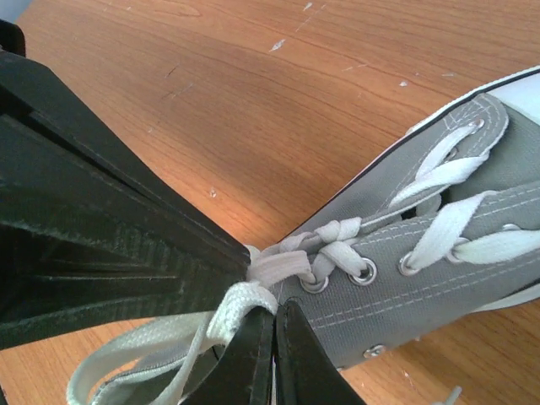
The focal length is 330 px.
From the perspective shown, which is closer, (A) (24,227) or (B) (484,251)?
(A) (24,227)

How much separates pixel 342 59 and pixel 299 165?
3.12 inches

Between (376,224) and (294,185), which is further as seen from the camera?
(294,185)

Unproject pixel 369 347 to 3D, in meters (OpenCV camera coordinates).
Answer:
(0.034, 0.050, 0.114)

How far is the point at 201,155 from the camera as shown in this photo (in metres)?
0.236

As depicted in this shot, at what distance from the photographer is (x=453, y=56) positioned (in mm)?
189

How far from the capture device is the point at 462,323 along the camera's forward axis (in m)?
0.145

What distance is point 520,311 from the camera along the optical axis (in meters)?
0.139

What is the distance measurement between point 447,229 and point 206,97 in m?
0.204

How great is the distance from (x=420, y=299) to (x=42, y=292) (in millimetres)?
113

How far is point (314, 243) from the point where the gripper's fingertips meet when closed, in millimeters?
31

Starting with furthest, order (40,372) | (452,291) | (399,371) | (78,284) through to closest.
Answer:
(40,372)
(399,371)
(452,291)
(78,284)

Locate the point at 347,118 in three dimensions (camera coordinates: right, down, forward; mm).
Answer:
(47, -51, 202)

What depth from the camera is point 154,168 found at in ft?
0.818

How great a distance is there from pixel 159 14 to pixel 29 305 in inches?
12.56

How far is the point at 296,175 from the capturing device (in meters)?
0.202

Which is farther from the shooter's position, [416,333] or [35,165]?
[416,333]

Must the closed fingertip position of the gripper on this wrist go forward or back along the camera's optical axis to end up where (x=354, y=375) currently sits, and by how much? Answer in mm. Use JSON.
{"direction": "forward", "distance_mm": 59}

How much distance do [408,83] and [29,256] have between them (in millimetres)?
200

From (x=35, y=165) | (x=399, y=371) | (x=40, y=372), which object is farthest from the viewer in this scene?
(x=40, y=372)

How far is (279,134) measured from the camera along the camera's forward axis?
0.216m

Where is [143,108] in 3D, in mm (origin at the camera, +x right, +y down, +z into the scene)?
(-109, -79, 280)

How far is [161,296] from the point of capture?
0.085 metres

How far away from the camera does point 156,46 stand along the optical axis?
302 millimetres

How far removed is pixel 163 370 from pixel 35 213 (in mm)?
85

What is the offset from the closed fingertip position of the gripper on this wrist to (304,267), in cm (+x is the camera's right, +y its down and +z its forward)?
(0.9, -1.3, 0.7)

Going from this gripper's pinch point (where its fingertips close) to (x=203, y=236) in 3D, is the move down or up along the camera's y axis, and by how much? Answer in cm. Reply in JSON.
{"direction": "up", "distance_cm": 2.5}
